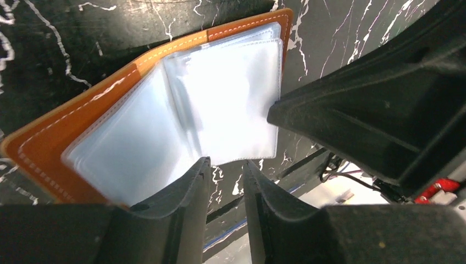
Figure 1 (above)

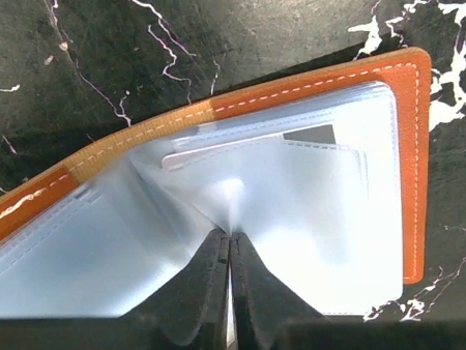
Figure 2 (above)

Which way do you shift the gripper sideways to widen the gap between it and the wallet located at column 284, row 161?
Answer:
left
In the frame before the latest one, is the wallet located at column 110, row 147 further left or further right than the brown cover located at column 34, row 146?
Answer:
right
